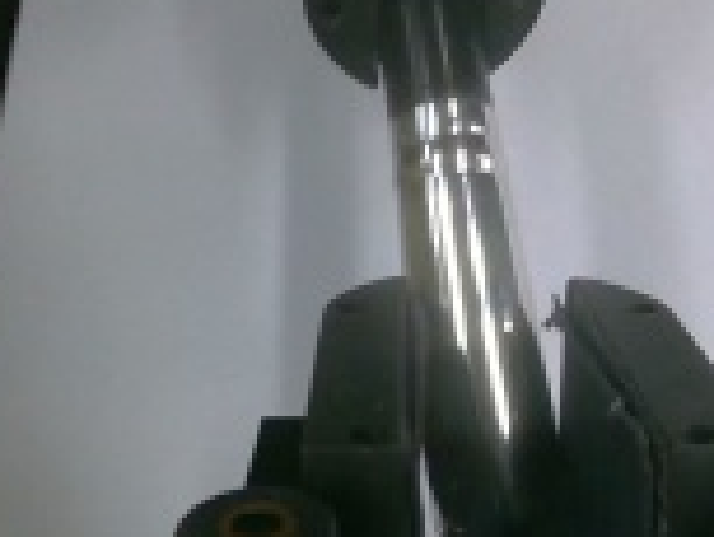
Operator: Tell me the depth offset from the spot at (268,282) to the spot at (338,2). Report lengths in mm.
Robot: -66
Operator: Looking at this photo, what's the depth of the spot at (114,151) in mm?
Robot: 176
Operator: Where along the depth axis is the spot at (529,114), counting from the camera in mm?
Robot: 177
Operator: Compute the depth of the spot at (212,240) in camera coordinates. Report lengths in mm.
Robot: 172
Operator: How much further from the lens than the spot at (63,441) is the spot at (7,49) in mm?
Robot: 129
